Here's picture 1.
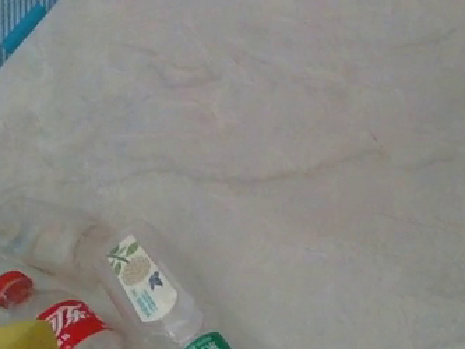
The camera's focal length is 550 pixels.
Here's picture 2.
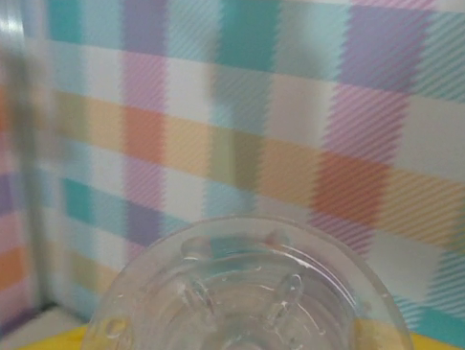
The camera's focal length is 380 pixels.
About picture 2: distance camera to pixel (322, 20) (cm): 46.1
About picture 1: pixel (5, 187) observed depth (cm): 61.7
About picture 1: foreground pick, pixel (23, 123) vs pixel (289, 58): pixel (289, 58)
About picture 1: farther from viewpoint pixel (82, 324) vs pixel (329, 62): pixel (329, 62)
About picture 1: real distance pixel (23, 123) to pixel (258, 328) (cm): 39.6
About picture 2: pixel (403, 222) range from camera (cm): 47.5
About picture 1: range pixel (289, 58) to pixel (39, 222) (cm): 28.8
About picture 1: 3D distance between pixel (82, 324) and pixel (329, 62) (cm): 32.5
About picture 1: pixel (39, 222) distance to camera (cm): 51.4
